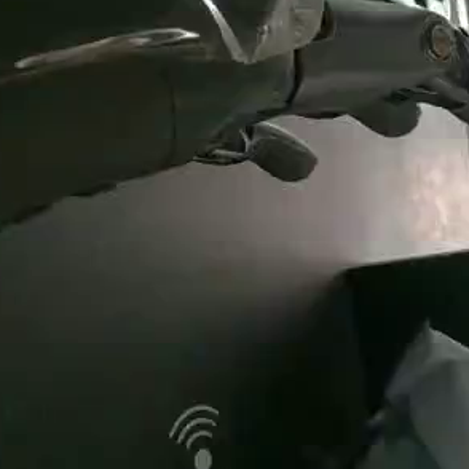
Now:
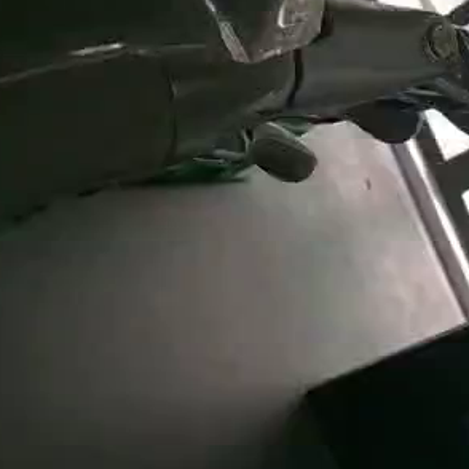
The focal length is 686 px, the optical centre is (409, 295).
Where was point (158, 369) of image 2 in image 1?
[235, 214]
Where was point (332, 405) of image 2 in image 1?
[365, 286]
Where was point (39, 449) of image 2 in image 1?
[139, 253]
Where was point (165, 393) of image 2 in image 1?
[236, 236]
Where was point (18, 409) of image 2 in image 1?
[129, 216]
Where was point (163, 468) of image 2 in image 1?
[224, 298]
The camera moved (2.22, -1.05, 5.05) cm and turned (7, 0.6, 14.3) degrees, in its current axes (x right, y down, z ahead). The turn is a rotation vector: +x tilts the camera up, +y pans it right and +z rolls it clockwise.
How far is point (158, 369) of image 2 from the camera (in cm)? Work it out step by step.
In image 1: (235, 214)
Lens distortion: small
With the camera's turn undone = (235, 214) rotated by (-7, -0.6, -14.3) degrees = (224, 343)
Shift in x = 224 - 158 = 66 px
Pixels from centre = 224 - 409 = -185 px
Depth = (focal length * move right - pixels from centre * move ahead) / shift = (686 * 2.22 - (-185) * 5.05) / 66 = (1522.92 - (-934.25)) / 66 = 2457.17 / 66 = 37.2 cm
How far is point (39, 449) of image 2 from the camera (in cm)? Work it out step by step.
In image 1: (139, 253)
Lens distortion: small
With the camera's turn undone = (139, 253) rotated by (-7, -0.6, -14.3) degrees = (138, 406)
Shift in x = 138 - 39 = 99 px
Pixels from centre = 138 - 409 = -271 px
Depth = (focal length * move right - pixels from centre * move ahead) / shift = (686 * 2.22 - (-271) * 5.05) / 99 = (1522.92 - (-1368.55)) / 99 = 2891.47 / 99 = 29.2 cm
